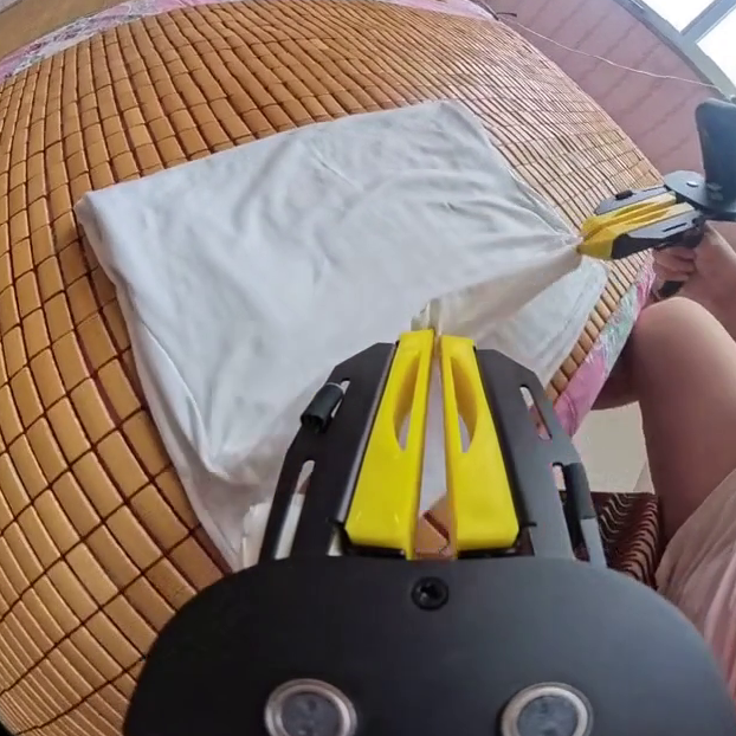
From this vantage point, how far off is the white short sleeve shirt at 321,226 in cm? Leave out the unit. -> 28.0
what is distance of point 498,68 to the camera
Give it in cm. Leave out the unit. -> 52.2
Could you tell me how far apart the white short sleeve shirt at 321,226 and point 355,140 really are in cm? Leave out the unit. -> 13.7
